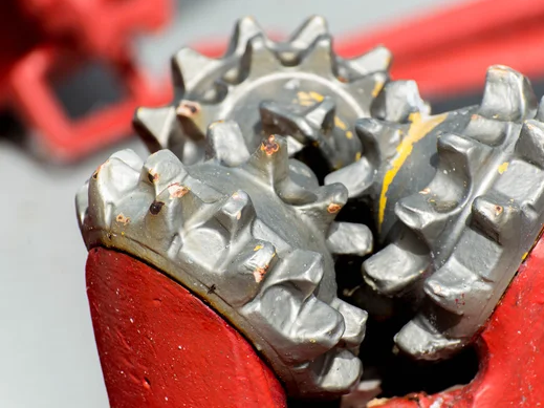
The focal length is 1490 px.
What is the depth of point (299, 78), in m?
0.638
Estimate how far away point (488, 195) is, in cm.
52.9
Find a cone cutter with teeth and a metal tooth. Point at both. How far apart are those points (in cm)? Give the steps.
Cone cutter with teeth: pixel (242, 250), depth ≈ 51.0 cm
Metal tooth: pixel (110, 187), depth ≈ 53.1 cm
Difference in the image plane ≈ 5.3 cm
Depth difference = 53.1 − 51.0 = 2.1 cm
Distance = √(difference in the image plane² + depth difference²) = √(5.3² + 2.1²) = 5.7 cm
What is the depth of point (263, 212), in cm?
53.6
